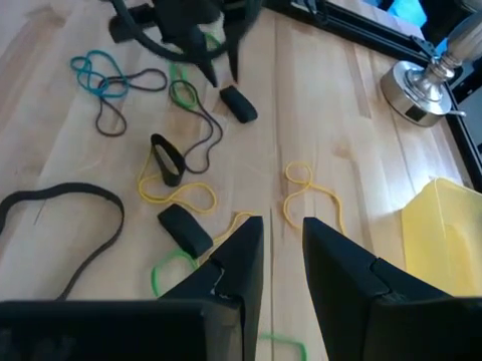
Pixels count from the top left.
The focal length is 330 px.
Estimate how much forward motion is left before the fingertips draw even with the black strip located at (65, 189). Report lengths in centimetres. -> 16.6 centimetres.
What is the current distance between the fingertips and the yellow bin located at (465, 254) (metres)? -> 0.429 metres.
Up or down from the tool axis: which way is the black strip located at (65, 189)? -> Down.
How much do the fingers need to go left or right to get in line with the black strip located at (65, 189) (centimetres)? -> Left 18.0 centimetres.
